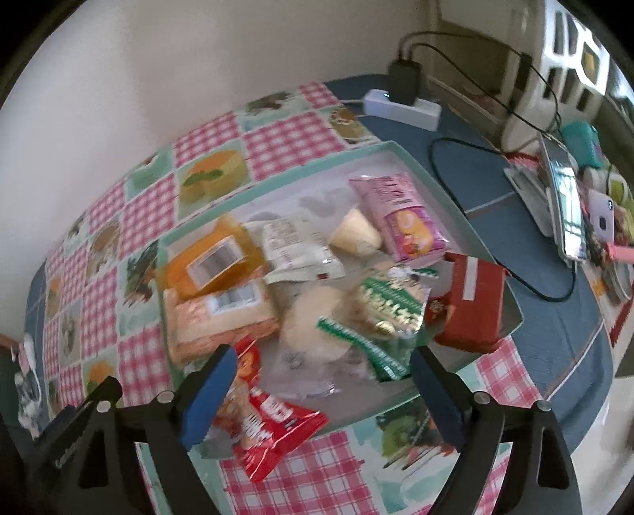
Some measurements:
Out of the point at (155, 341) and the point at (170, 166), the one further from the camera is the point at (170, 166).
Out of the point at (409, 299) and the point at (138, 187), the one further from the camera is the point at (138, 187).
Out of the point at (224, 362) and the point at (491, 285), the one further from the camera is the point at (491, 285).
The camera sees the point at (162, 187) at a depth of 31.3 centimetres.
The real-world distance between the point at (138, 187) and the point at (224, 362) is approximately 42.0 centimetres.
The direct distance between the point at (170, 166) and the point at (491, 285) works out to 46.3 centimetres.
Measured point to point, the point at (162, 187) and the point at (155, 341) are 24.6 centimetres apart.
